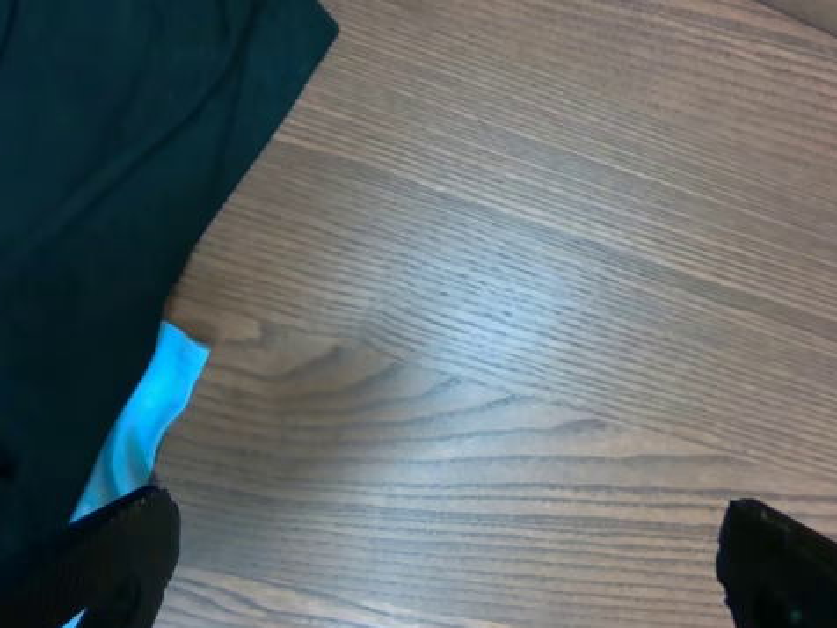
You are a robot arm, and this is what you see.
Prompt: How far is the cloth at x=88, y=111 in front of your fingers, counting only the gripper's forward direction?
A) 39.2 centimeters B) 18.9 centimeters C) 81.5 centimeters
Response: B)

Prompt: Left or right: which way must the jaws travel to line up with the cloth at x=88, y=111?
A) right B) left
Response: B)

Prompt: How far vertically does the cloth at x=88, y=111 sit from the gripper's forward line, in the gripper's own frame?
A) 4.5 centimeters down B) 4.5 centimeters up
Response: B)

